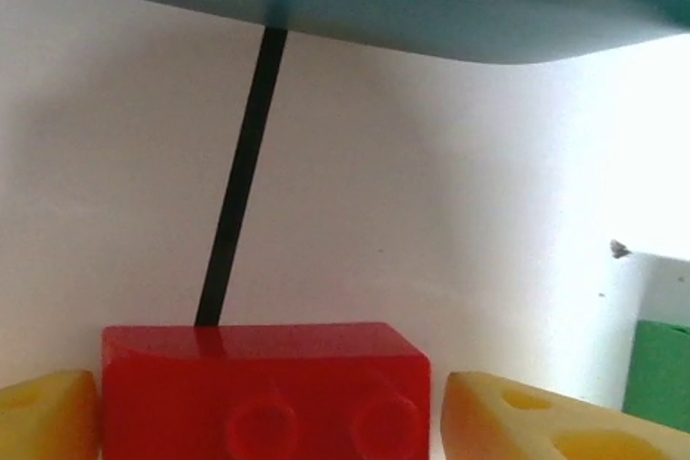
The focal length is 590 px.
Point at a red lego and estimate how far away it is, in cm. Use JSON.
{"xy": [246, 431], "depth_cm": 7.4}
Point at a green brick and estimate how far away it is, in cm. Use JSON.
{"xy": [683, 369], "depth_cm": 9.2}
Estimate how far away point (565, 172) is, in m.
0.101
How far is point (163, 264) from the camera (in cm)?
9.6
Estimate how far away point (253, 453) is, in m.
0.074
